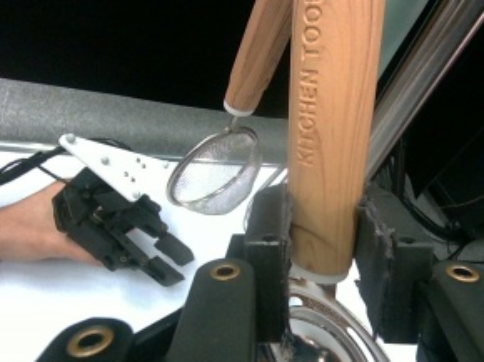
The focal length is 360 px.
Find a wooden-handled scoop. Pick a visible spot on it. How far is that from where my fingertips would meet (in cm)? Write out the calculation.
Where the fingertips would meet: pixel (315, 220), depth ~ 11.2 cm
Wooden-handled scoop: pixel (337, 27), depth ~ 8.2 cm
Ahead = object depth - fingertip depth = 8.2 - 11.2 = -3.0 cm
Right of the fingertips ~ 0.3 cm
Down from the fingertips ~ -4.6 cm
Total distance = sqrt(ahead**2 + right**2 + down**2) = sqrt((-3.0)**2 + 0.3**2 + (-4.6)**2) = 5.5 cm
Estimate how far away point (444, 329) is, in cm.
6.2
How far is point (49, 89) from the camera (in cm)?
137.4
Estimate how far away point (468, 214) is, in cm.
155.0
